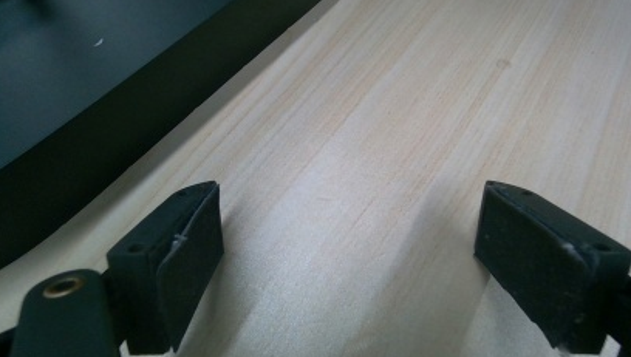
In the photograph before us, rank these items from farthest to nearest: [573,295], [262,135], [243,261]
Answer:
[262,135] > [243,261] > [573,295]

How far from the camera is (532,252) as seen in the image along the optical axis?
0.07m

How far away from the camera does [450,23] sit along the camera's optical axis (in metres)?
0.15

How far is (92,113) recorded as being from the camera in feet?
0.32

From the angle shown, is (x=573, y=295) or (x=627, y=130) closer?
(x=573, y=295)

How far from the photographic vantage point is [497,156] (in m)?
0.12

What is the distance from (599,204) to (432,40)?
9.1 centimetres

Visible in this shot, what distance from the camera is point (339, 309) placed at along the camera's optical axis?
95 millimetres

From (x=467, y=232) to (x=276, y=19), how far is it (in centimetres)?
11.3

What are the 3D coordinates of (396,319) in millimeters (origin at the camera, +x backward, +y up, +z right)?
(-94, -40, 23)

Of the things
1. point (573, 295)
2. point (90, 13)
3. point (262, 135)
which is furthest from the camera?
point (90, 13)

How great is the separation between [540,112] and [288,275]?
11.4cm

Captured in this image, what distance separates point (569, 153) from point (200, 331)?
5.38 inches

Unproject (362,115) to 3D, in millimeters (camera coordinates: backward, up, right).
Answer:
(-128, 24, 18)

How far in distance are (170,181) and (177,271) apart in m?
0.06

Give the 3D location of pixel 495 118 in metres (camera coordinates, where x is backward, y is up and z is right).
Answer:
(-0.128, 0.023, 0.069)

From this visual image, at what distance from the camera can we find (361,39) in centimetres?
14.9

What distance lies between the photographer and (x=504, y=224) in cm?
7.8

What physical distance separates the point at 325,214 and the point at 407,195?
0.093ft

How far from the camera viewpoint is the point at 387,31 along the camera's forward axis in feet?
0.50

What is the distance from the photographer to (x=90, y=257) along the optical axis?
98mm

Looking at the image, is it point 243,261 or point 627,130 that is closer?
point 243,261

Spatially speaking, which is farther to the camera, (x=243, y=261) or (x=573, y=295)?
(x=243, y=261)
